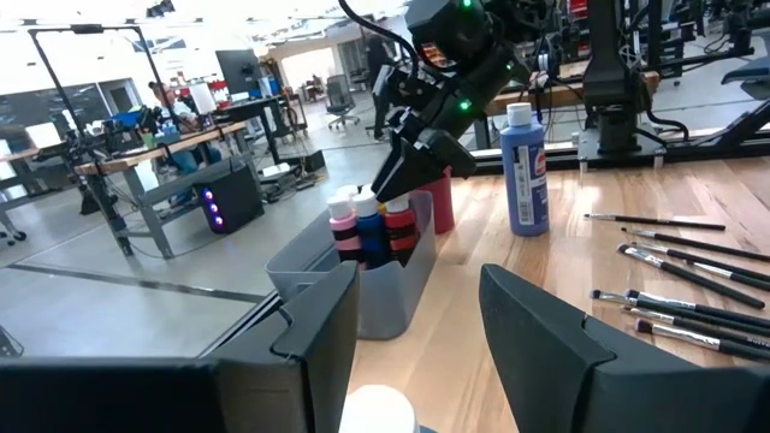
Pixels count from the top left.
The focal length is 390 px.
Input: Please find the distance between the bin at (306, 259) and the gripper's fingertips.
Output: 36.2 cm
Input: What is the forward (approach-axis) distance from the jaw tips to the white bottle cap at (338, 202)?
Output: 33.7 cm
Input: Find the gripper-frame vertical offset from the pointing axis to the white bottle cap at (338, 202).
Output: Down by 8.0 cm
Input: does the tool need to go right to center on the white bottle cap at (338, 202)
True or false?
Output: False
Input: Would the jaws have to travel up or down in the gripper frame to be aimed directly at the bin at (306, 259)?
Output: Down
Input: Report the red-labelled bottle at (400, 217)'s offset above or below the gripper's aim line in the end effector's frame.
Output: Down by 8.8 cm
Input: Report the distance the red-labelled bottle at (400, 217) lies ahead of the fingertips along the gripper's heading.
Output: 30.8 cm
